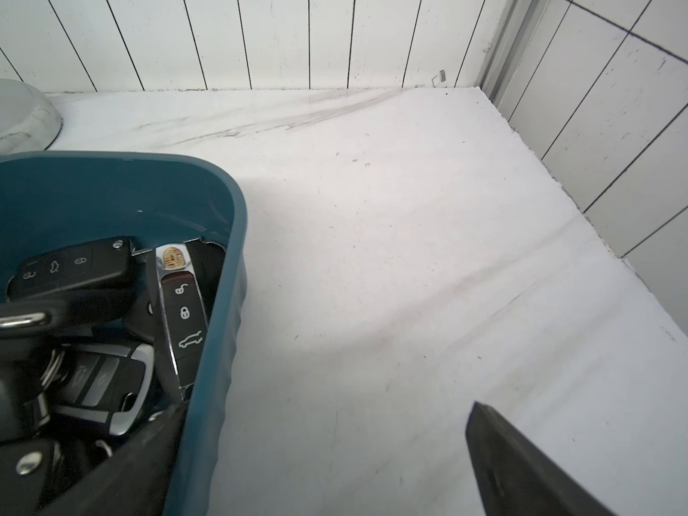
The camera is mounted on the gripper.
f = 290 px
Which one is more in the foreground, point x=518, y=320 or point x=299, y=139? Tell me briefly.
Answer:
Point x=518, y=320 sits closer.
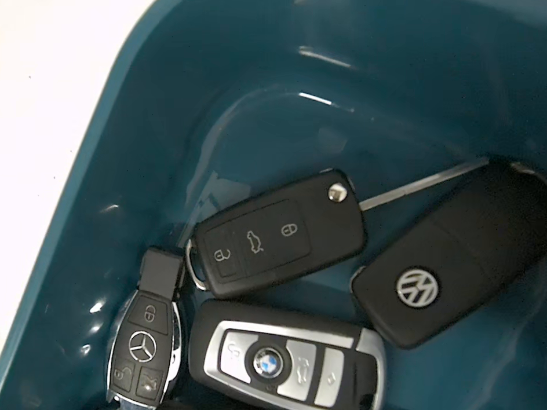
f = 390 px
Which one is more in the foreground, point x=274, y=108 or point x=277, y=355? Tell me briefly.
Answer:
Point x=277, y=355 sits closer.
